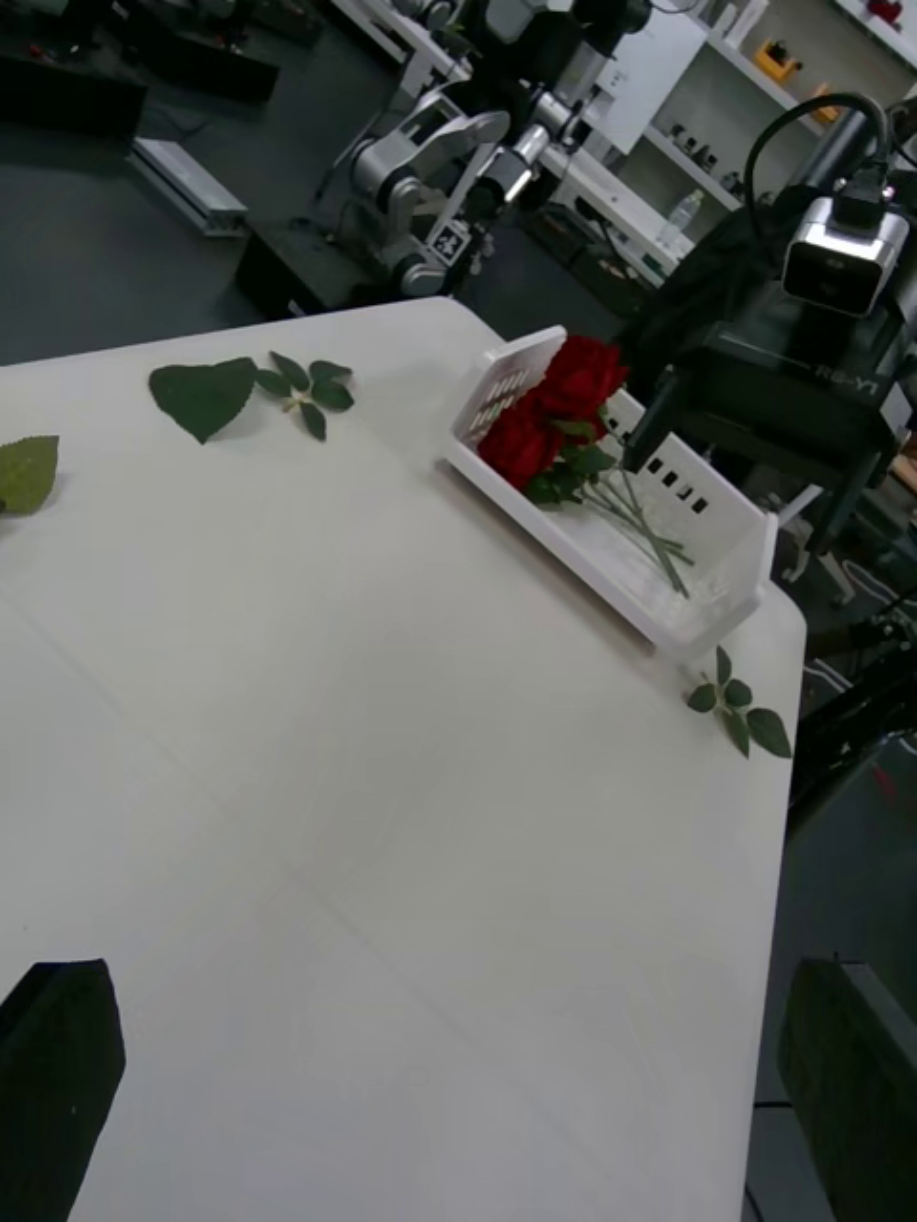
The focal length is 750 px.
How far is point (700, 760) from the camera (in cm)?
70.3
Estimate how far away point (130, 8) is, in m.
2.919
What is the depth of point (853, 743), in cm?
110.0
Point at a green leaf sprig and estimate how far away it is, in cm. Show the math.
Location: (323, 384)
Edges: (271, 353), (342, 411)
Apparent span = √((342 − 271)² + (411 − 353)²) = 92 px
Physical span ≈ 8.9 cm
Distance from the camera = focal length × physical span ÷ apparent span = 750 × 8.9 ÷ 92 = 72.6 cm
